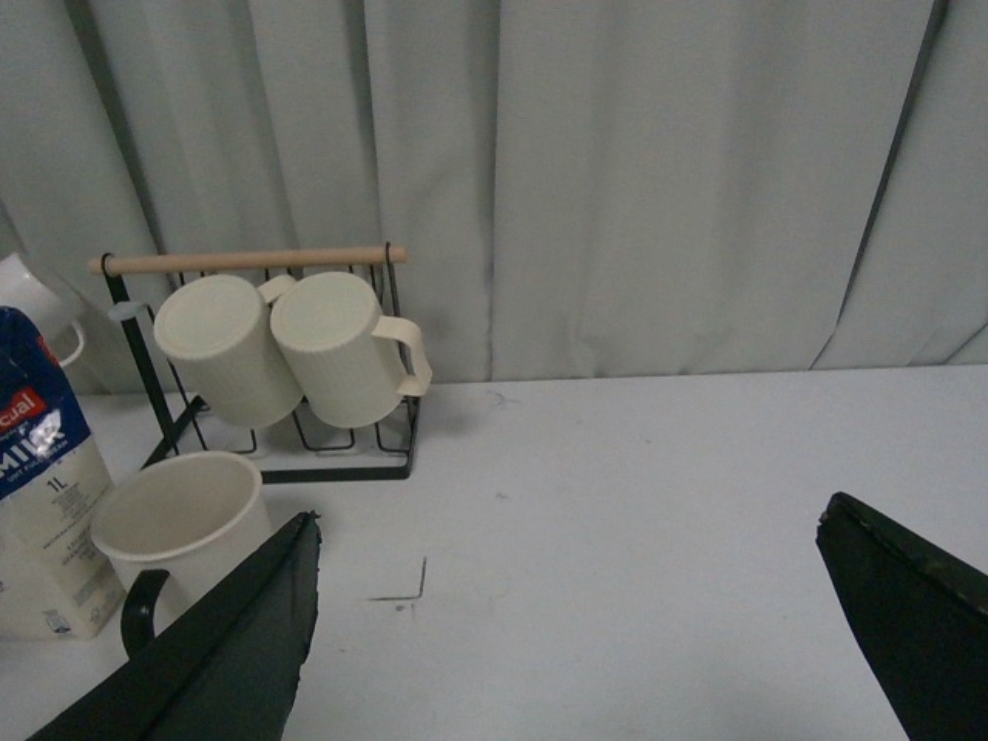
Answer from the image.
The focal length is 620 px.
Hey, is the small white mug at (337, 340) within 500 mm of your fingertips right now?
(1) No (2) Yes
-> 2
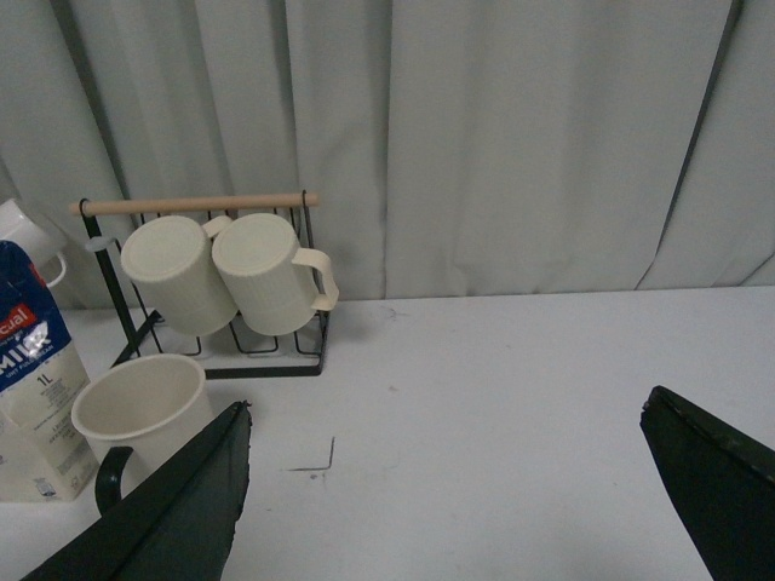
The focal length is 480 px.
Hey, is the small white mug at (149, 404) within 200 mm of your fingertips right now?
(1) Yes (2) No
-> 2
